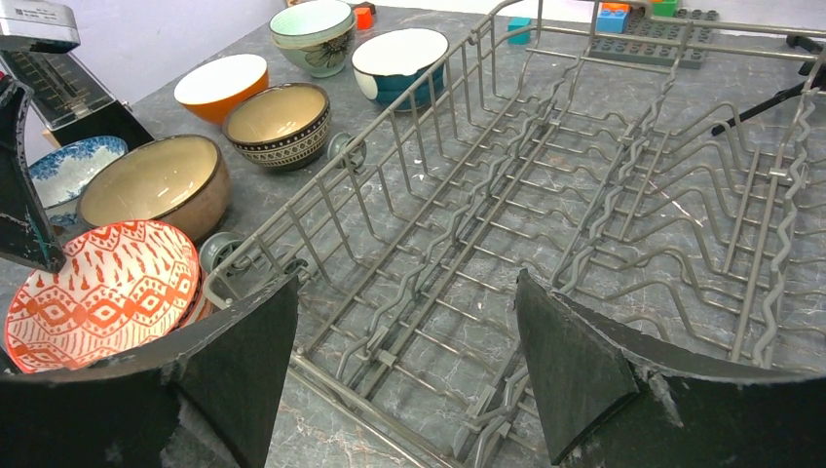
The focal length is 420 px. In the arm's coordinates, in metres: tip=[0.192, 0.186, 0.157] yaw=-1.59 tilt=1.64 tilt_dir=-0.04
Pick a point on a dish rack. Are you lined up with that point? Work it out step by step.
Dish rack: pixel (554, 212)
Going straight down, the gripper lands at: (448, 427)
Offset right in the image ~ 0.102 m
Offset up in the image ~ 0.169 m
Image right, in the arm's axes = (cos(yaw), sin(yaw)) = (cos(-1.59), sin(-1.59)) = (-0.019, -1.000)
Image up, in the arm's axes = (-sin(yaw), cos(yaw)) = (1.000, -0.019)
Move = offset right * image right + offset up * image up = 0.102 * (-0.019, -1.000) + 0.169 * (1.000, -0.019) = (0.167, -0.105) m
Target = tip + move = (0.192, 0.186) + (0.167, -0.105) = (0.359, 0.081) m
Distance to move = sqrt(0.167**2 + (-0.105)**2) = 0.197 m
Lined up (within 0.02 m)? 0.197 >= 0.02, so no
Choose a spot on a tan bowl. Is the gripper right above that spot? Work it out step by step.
Tan bowl: pixel (165, 184)
Going straight down, the gripper lands at: (448, 427)
Offset right in the image ~ -0.273 m
Offset up in the image ~ 0.242 m
Image right, in the arm's axes = (cos(yaw), sin(yaw)) = (cos(-1.59), sin(-1.59)) = (-0.019, -1.000)
Image up, in the arm's axes = (-sin(yaw), cos(yaw)) = (1.000, -0.019)
Move = offset right * image right + offset up * image up = -0.273 * (-0.019, -1.000) + 0.242 * (1.000, -0.019) = (0.247, 0.268) m
Target = tip + move = (0.192, 0.186) + (0.247, 0.268) = (0.439, 0.454) m
Distance to move = sqrt(0.247**2 + 0.268**2) = 0.364 m
Lined up (within 0.02 m)? 0.364 >= 0.02, so no
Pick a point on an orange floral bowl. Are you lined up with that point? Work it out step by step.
Orange floral bowl: pixel (93, 311)
Going straight down, the gripper lands at: (448, 427)
Offset right in the image ~ -0.251 m
Offset up in the image ~ 0.078 m
Image right, in the arm's axes = (cos(yaw), sin(yaw)) = (cos(-1.59), sin(-1.59)) = (-0.019, -1.000)
Image up, in the arm's axes = (-sin(yaw), cos(yaw)) = (1.000, -0.019)
Move = offset right * image right + offset up * image up = -0.251 * (-0.019, -1.000) + 0.078 * (1.000, -0.019) = (0.083, 0.250) m
Target = tip + move = (0.192, 0.186) + (0.083, 0.250) = (0.275, 0.436) m
Distance to move = sqrt(0.083**2 + 0.250**2) = 0.263 m
Lined up (within 0.02 m)? 0.263 >= 0.02, so no
